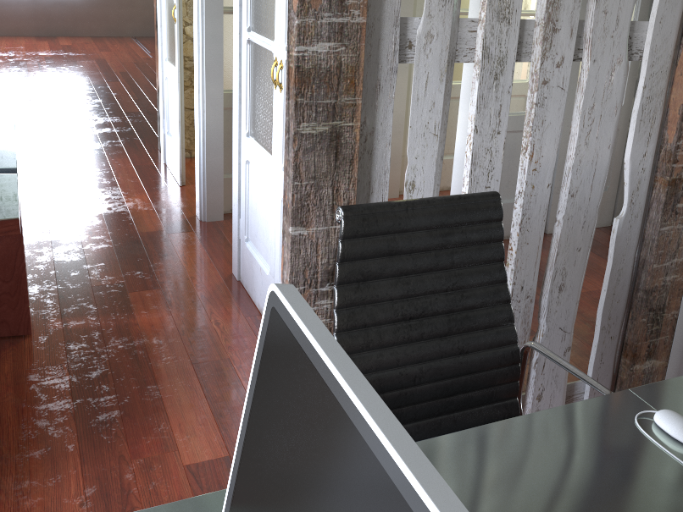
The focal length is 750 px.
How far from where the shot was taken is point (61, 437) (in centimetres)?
251

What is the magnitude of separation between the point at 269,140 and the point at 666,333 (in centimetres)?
166

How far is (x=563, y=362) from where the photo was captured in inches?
68.9

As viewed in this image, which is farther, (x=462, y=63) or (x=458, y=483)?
(x=462, y=63)

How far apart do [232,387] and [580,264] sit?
1310mm

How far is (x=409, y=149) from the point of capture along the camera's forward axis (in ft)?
6.58

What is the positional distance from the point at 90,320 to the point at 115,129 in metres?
3.19

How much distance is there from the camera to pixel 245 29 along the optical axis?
3077 mm

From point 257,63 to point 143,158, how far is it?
8.31 ft

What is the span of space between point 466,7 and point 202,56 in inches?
135

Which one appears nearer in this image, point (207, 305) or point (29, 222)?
point (207, 305)

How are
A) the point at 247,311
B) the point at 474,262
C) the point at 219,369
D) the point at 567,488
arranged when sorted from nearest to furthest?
the point at 567,488 < the point at 474,262 < the point at 219,369 < the point at 247,311

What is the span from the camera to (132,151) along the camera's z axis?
5467 millimetres

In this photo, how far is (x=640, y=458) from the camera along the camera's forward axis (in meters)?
1.35

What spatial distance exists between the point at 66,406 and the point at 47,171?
2.73 metres

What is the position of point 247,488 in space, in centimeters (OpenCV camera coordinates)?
(-10, 26, 87)

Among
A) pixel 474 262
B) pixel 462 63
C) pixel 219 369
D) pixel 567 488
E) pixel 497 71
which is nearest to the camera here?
pixel 567 488

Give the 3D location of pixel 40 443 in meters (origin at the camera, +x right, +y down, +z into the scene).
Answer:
(-0.95, 0.59, 2.48)

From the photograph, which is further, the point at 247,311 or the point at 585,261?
the point at 247,311

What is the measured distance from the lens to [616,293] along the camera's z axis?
2541mm

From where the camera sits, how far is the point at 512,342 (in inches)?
72.5

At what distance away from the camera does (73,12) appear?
10385 mm

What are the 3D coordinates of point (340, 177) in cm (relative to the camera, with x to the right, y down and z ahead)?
(0, -20, 191)
